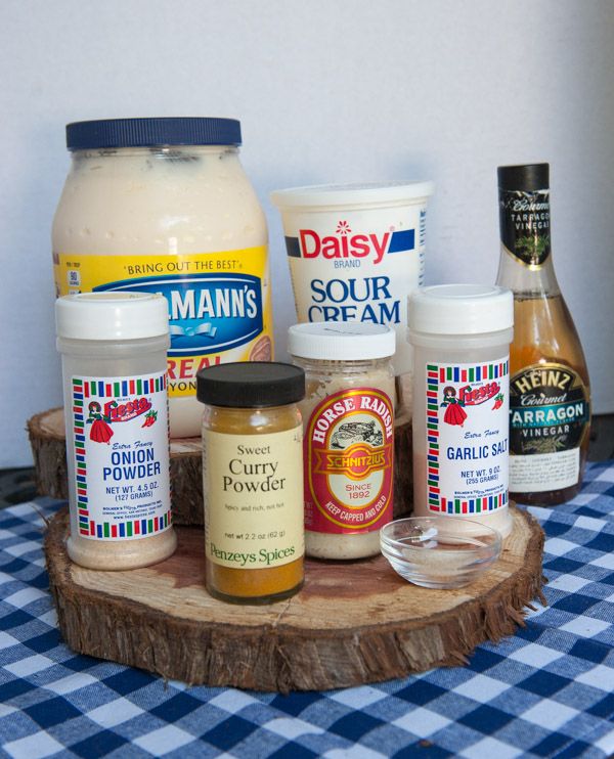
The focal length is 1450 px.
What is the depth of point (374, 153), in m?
1.03
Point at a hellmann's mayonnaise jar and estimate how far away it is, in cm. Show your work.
Position in the image: (170, 240)
Endpoints: (115, 121), (228, 360)
Apparent size = √((228 − 115)² + (360 − 121)²) = 264 px
Actual size ≈ 14.8 cm
Depth = focal length × actual size ÷ apparent size = 1450 × 14.8 ÷ 264 = 81.3 cm
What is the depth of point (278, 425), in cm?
71.0
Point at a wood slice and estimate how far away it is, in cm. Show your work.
Position in the image: (295, 627)
Endpoints: (61, 619), (540, 598)
Apparent size = √((540 − 61)² + (619 − 598)²) = 479 px
Actual size ≈ 23.6 cm
Depth = focal length × actual size ÷ apparent size = 1450 × 23.6 ÷ 479 = 71.4 cm
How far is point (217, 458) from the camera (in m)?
0.71
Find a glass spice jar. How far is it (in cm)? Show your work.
Position in the image: (252, 481)
Endpoints: (250, 362), (254, 601)
Apparent size = √((254 − 250)² + (601 − 362)²) = 239 px
Actual size ≈ 11.7 cm
Depth = focal length × actual size ÷ apparent size = 1450 × 11.7 ÷ 239 = 71.0 cm
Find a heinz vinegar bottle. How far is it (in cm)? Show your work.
Position in the image: (539, 348)
Endpoints: (521, 167), (555, 501)
Apparent size = √((555 − 521)² + (501 − 167)²) = 336 px
Actual size ≈ 21.1 cm
Depth = focal length × actual size ÷ apparent size = 1450 × 21.1 ÷ 336 = 91.1 cm
